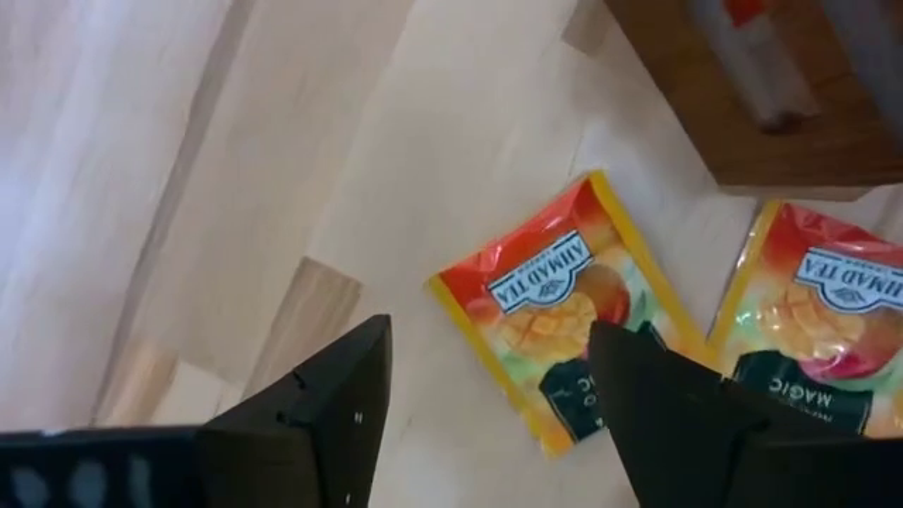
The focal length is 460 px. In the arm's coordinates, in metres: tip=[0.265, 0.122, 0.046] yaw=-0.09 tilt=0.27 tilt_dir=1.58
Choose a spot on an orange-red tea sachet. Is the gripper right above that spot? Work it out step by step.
Orange-red tea sachet: at (560, 306)
Where the gripper would land: (490, 307)
Gap right in the picture ≈ 0.022 m
Gap up in the picture ≈ 0.000 m
Picture right, in the arm's axes = (cos(yaw), sin(yaw)) = (cos(-0.09), sin(-0.09)) = (0.996, -0.090)
Picture up, in the arm's axes = (-sin(yaw), cos(yaw)) = (0.090, 0.996)
Move = gap right × picture right + gap up × picture up = 0.022 × (0.996, -0.090) + 0.000 × (0.090, 0.996) = (0.022, -0.002) m
Goal = tip + move = (0.265, 0.122) + (0.022, -0.002) = (0.287, 0.120) m
Length of the move = √(0.022² + (-0.002)²) = 0.022 m
Lined up (within 0.02 m)? 0.022 ≥ 0.02, so no
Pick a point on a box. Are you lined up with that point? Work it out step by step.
Box: at (747, 98)
Where the gripper would land: (490, 307)
Gap right in the picture ≈ 0.060 m
Gap up in the picture ≈ 0.057 m
Picture right, in the arm's axes = (cos(yaw), sin(yaw)) = (cos(-0.09), sin(-0.09)) = (0.996, -0.090)
Picture up, in the arm's axes = (-sin(yaw), cos(yaw)) = (0.090, 0.996)
Move = gap right × picture right + gap up × picture up = 0.060 × (0.996, -0.090) + 0.057 × (0.090, 0.996) = (0.065, 0.051) m
Goal = tip + move = (0.265, 0.122) + (0.065, 0.051) = (0.330, 0.173) m
Length of the move = √(0.065² + 0.051²) = 0.083 m
Lined up (within 0.02 m)? 0.083 ≥ 0.02, so no
